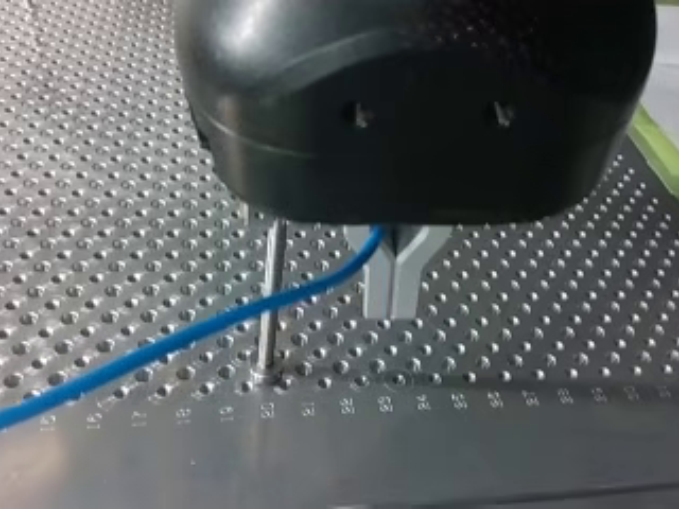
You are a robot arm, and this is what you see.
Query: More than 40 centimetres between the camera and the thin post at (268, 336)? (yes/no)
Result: No
